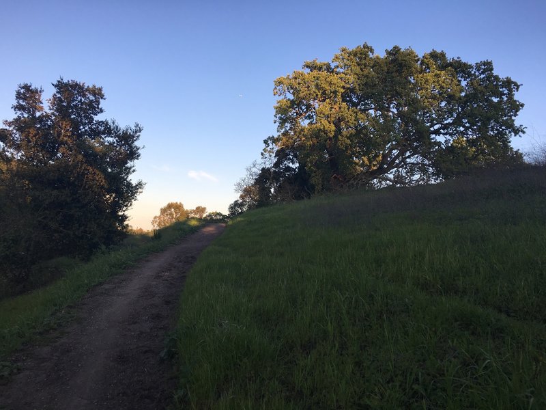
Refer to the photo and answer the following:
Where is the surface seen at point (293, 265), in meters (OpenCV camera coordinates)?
(0.41, 1.18, 6.31)

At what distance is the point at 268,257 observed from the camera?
745cm

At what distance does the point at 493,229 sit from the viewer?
5.75 meters

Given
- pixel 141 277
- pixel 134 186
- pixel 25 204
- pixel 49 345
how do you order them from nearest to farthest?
pixel 49 345
pixel 141 277
pixel 25 204
pixel 134 186

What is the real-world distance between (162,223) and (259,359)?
67.6 m

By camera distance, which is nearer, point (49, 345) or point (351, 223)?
point (49, 345)

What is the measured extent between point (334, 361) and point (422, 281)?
6.76 feet

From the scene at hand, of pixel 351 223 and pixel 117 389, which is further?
pixel 351 223

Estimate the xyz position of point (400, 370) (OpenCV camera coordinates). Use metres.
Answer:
(1.13, 1.47, 2.86)

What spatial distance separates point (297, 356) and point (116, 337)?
303cm

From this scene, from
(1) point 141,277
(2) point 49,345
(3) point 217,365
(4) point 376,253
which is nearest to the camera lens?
(3) point 217,365

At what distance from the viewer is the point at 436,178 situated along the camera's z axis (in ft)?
65.4

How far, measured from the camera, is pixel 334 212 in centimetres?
1186

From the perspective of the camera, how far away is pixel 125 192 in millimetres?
18891

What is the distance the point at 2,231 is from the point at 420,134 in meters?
23.0

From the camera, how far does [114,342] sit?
4.69m

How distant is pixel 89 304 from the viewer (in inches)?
253

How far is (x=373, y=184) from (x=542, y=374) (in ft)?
62.8

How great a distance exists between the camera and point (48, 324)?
17.6ft

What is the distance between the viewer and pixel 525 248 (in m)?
4.59

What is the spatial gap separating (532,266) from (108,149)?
19.2 m

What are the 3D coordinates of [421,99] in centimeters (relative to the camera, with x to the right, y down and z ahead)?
(934, -663, 2023)

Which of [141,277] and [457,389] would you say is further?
[141,277]
